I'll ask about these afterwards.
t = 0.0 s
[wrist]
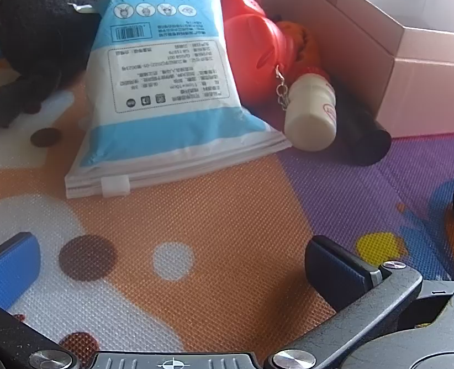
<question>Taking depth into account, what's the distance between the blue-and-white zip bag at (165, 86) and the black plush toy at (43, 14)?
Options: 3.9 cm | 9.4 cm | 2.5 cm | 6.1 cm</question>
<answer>9.4 cm</answer>
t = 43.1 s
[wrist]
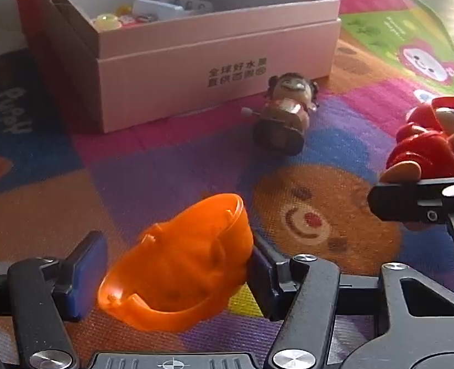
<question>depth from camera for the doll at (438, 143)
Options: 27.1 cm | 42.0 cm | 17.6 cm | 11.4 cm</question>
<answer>17.6 cm</answer>
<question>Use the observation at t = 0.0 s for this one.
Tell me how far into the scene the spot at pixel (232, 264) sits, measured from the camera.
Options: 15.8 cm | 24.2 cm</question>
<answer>15.8 cm</answer>
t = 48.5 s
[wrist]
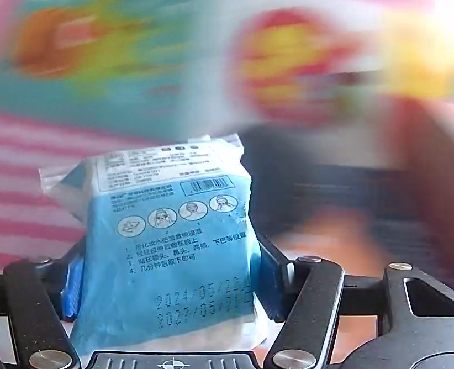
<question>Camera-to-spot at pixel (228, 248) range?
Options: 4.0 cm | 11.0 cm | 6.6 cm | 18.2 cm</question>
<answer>11.0 cm</answer>
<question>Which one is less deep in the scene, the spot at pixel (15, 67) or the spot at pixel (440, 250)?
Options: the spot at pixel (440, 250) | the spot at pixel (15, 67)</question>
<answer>the spot at pixel (440, 250)</answer>
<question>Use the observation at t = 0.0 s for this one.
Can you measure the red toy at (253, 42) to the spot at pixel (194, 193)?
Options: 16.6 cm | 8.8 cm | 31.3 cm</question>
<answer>8.8 cm</answer>
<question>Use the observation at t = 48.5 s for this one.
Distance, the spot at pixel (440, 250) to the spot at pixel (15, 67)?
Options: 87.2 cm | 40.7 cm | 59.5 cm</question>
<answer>40.7 cm</answer>
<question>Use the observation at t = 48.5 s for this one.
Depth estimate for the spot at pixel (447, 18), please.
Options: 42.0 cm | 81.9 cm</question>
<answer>42.0 cm</answer>
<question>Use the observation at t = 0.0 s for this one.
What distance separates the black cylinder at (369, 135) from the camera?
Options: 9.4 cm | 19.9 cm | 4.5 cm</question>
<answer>19.9 cm</answer>
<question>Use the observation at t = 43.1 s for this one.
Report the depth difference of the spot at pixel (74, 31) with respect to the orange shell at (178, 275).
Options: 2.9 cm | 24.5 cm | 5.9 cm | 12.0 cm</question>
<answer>12.0 cm</answer>
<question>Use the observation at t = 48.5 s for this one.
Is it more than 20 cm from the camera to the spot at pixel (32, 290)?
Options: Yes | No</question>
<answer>No</answer>
